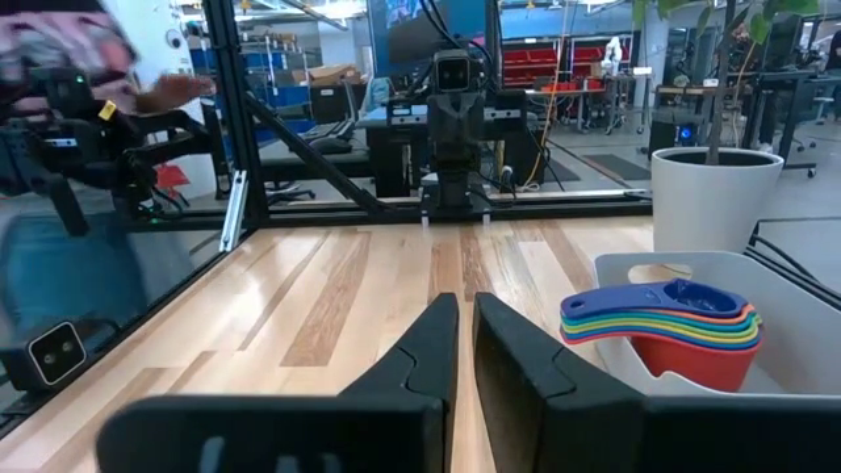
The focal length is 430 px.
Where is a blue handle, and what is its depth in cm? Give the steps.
Pixel: (685, 296)
Edges: (566, 299), (741, 297)
Size in the image = √((741 − 566)² + (299 − 297)²) = 175 px
Actual size ≈ 12.7 cm
Depth = focal length × actual size ÷ size in the image = 430 × 12.7 ÷ 175 = 31.2 cm
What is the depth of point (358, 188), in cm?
77.2
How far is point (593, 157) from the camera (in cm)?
348.4
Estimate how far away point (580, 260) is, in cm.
57.6
